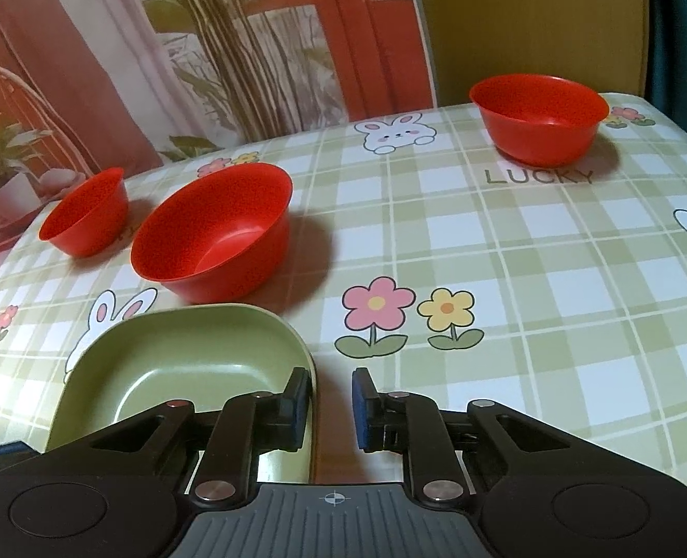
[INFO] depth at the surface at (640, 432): 13.8 centimeters.
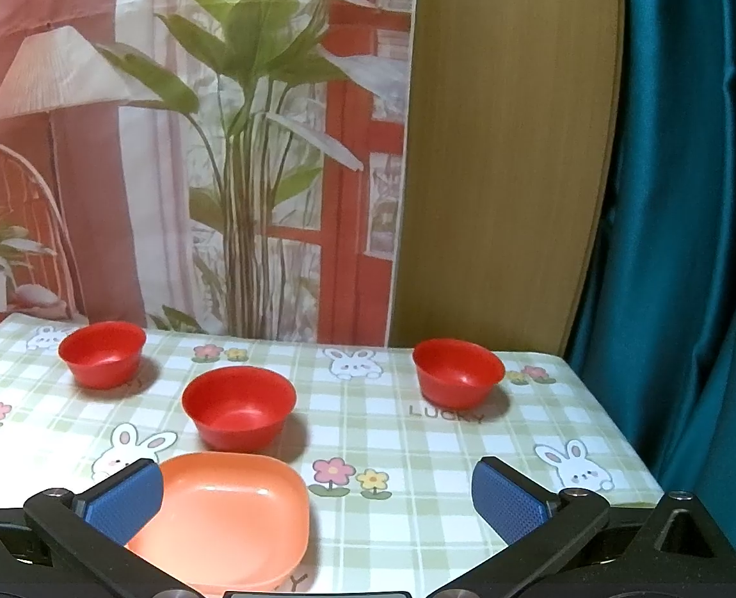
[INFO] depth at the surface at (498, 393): 63.5 centimeters.
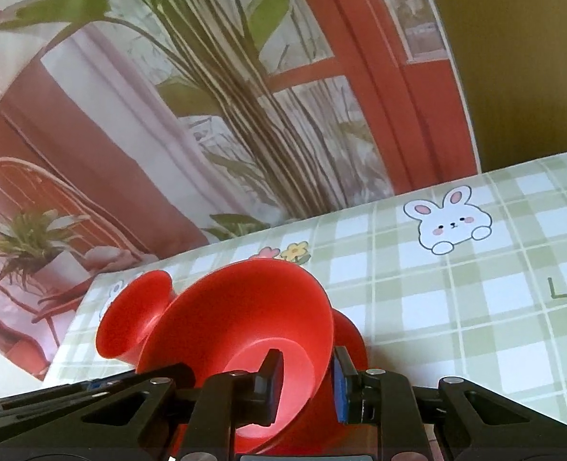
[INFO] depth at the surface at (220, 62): 35.0 centimeters.
